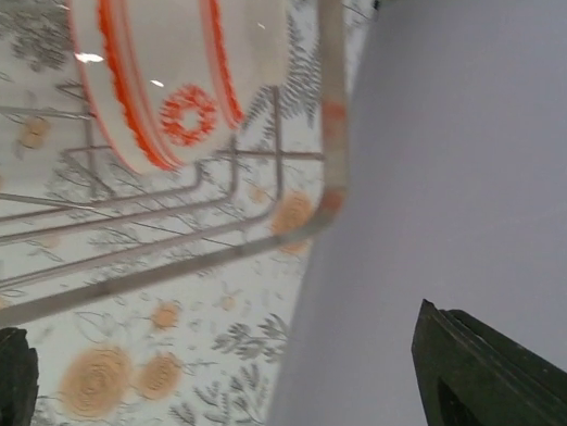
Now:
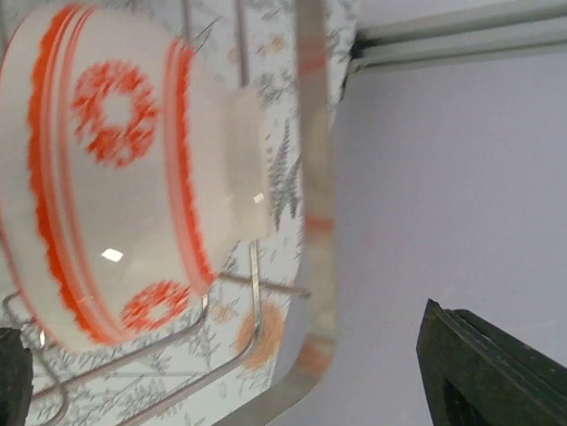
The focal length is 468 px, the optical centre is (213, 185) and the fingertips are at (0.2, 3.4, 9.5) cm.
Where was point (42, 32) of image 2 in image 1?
out of view
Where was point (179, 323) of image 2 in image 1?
[214, 188]
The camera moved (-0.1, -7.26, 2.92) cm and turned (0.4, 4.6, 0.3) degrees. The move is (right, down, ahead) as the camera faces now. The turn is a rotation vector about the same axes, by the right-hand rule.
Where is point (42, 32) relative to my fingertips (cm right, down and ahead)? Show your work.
In image 1: out of view, so can't triangulate
Depth ≈ 11.1 cm
Right of the camera = (x − centre x) × depth / focal length = (42 − 213) × 11.1 / 468 = -4.1 cm
Down from the camera = (y − centre y) × depth / focal length = (32 − 185) × 11.1 / 468 = -3.6 cm
Offset = (right, down, depth) − fingertips = (-4.1, -3.6, 11.1) − (0.2, 3.4, 9.5) = (-4.3, -7.0, 1.6) cm
Between the fingers? no
